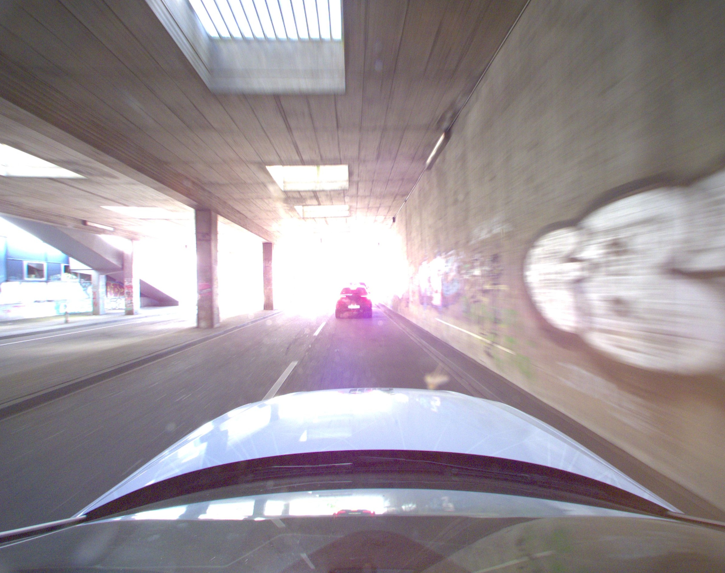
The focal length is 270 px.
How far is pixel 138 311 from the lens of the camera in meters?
16.4

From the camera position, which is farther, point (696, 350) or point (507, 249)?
point (507, 249)

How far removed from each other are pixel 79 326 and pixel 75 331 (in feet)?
5.11

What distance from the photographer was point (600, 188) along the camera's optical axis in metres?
2.46

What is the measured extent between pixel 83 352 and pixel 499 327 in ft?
30.9

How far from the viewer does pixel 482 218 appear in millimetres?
4681

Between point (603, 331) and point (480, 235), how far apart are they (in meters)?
2.66

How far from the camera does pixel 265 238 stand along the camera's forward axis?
1523 cm

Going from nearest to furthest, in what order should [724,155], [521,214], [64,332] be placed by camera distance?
[724,155]
[521,214]
[64,332]

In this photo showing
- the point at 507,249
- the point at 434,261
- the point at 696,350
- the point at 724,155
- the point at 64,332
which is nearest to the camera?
the point at 724,155

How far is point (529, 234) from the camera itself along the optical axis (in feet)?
11.4

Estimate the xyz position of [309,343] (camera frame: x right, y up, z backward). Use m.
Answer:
(-1.55, -1.54, -7.21)

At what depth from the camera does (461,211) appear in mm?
5577

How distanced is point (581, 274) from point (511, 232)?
133cm

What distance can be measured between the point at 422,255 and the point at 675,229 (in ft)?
22.7

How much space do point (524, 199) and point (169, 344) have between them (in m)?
8.13

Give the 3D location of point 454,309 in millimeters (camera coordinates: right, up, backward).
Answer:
(1945, -541, -6053)

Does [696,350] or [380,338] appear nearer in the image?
[696,350]

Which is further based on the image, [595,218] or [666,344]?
[595,218]

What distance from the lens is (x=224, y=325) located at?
10108 millimetres

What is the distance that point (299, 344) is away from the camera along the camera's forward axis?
7.09 meters

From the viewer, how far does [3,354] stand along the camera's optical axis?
673 centimetres

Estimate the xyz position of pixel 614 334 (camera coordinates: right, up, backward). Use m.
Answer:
(2.14, -0.42, -2.35)
